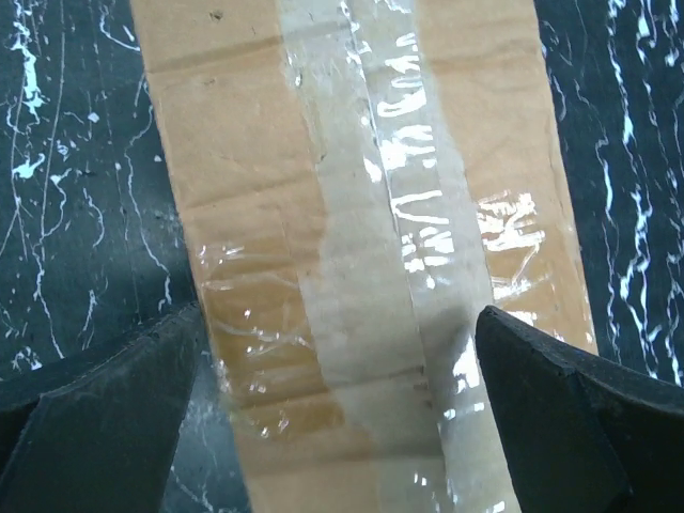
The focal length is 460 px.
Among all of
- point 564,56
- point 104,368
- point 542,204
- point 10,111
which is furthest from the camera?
point 564,56

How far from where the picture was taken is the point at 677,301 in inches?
19.18

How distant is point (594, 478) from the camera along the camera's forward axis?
3.08 inches

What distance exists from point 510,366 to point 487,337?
0.018 metres

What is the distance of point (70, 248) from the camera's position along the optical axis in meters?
0.312

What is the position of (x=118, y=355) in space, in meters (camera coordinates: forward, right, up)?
(0.098, -0.048, -0.021)

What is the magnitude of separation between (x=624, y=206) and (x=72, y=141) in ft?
1.627

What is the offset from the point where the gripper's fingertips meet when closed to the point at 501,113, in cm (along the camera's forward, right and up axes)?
(0.6, 5.5, 6.7)

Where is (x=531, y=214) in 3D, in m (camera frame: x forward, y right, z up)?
(0.155, 0.064, 0.014)

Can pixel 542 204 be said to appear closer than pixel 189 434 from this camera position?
Yes

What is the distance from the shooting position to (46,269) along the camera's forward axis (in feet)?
1.010

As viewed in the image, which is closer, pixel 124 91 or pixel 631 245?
pixel 124 91

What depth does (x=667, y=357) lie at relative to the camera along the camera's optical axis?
0.483 m

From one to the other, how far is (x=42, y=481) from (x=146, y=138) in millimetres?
297

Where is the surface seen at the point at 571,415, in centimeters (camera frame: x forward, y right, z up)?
(8.7, 4.4, -3.0)

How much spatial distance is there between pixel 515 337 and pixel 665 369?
48.4cm

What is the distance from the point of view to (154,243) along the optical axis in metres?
0.329

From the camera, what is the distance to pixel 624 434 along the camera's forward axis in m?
0.070

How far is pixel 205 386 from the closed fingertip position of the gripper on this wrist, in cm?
22.8

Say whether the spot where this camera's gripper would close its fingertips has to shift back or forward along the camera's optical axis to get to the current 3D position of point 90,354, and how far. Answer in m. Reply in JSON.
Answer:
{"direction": "back", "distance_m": 0.048}

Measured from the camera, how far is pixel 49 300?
12.14 inches

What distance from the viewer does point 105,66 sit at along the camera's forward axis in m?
0.319

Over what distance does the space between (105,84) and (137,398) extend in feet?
0.946

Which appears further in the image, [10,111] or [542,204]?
[10,111]

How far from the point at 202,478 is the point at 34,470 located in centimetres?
30.4

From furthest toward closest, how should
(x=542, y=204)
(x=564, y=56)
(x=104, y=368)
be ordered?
(x=564, y=56) > (x=542, y=204) > (x=104, y=368)

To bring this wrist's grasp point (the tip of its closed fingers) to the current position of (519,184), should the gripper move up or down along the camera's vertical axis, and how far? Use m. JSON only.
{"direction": "up", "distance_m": 0.044}
